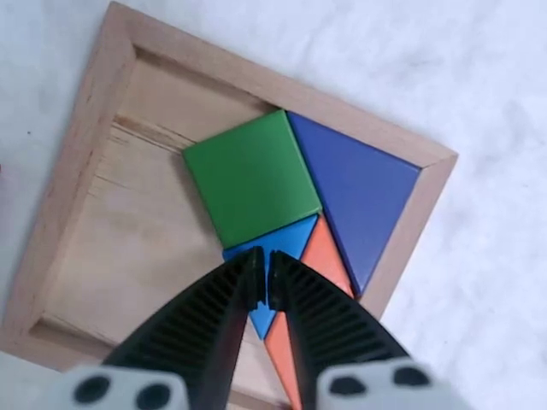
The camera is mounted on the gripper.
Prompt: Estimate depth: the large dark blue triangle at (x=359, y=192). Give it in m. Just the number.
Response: 0.125

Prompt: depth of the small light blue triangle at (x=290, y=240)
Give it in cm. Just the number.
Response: 12.5

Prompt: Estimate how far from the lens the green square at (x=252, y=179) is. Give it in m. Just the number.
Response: 0.123

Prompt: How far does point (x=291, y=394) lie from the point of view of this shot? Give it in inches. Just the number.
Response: 5.3

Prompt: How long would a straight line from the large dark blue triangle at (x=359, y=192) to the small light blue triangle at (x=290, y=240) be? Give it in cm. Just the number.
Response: 2.7

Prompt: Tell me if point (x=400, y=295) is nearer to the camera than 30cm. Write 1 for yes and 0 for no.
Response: 1

